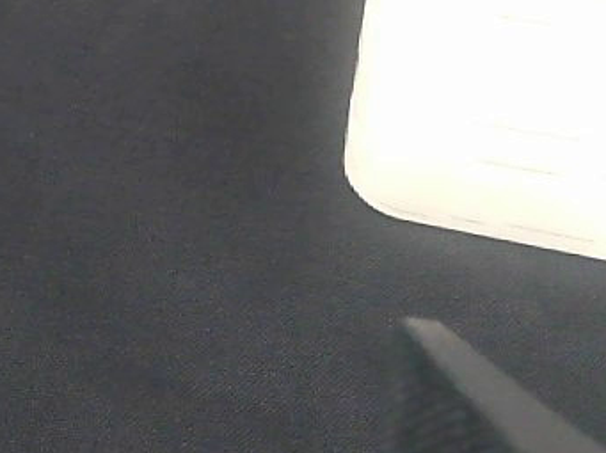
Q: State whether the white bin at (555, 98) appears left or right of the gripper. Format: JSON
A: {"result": "right"}
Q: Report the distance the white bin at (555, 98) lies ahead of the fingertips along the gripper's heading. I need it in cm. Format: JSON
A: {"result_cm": 21.8}
